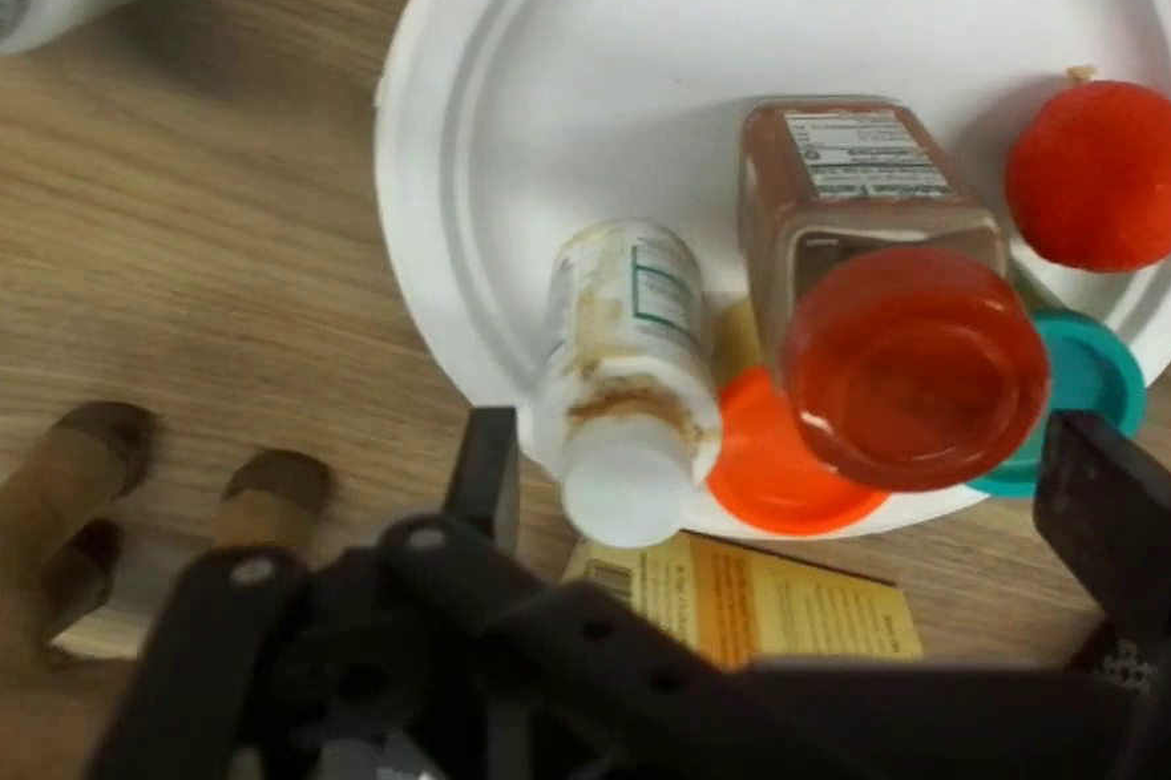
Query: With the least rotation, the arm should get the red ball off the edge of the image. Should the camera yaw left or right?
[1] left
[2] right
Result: 1
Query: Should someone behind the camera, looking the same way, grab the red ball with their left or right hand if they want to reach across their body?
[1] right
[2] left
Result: 2
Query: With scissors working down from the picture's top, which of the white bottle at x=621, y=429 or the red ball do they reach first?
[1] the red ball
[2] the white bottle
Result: 1
